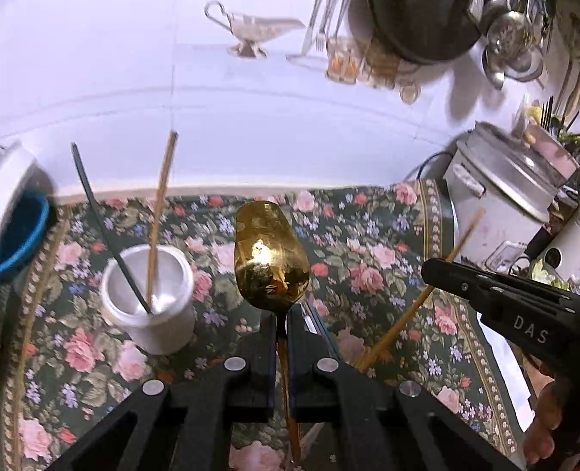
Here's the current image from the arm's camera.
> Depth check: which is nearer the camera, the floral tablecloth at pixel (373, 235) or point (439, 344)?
point (439, 344)
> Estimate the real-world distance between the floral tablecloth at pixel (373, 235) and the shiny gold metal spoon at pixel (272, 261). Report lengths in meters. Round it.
roughly 0.40 meters
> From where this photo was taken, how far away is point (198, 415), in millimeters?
roughly 55 millimeters
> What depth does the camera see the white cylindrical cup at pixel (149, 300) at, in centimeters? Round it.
roughly 24 centimeters
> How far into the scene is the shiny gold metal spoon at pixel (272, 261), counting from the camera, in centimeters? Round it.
roughly 11 centimeters
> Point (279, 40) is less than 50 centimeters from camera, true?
yes
